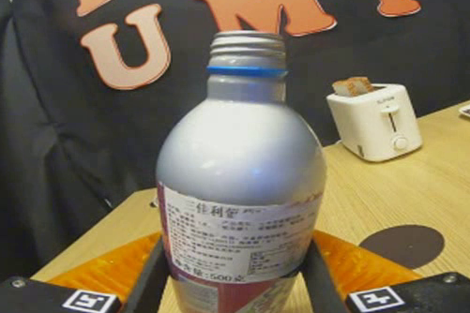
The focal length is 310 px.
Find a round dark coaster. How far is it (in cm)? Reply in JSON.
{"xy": [407, 245], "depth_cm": 29.8}
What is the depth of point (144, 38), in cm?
97.4
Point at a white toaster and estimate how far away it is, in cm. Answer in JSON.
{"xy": [373, 116], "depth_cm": 51.9}
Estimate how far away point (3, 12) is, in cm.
100.3
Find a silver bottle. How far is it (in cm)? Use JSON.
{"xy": [240, 168], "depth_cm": 9.3}
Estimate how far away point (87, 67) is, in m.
1.066
